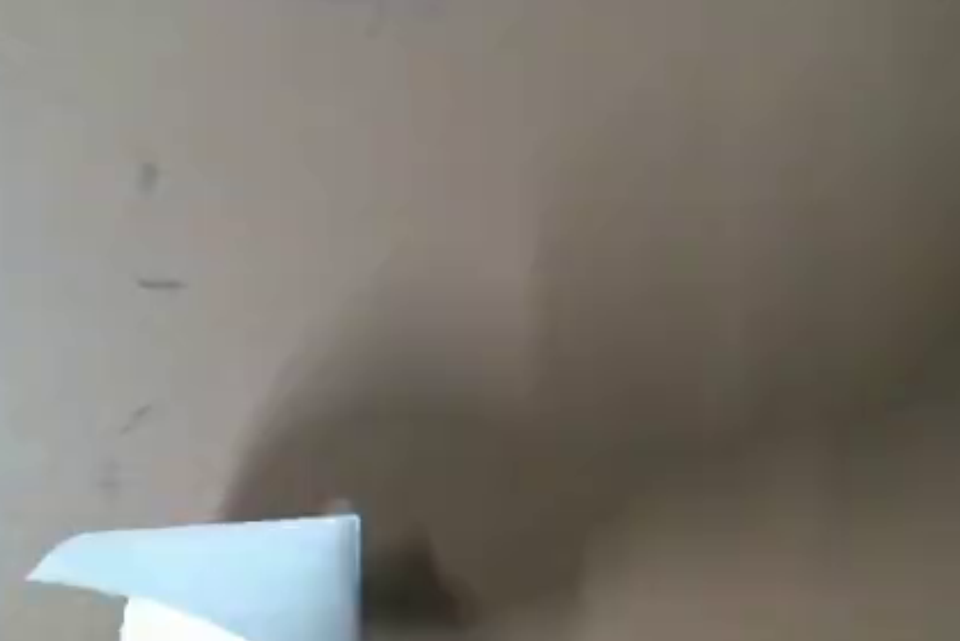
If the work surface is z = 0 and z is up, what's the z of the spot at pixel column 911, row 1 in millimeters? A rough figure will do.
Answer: 0 mm
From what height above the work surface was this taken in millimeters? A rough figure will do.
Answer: 156 mm
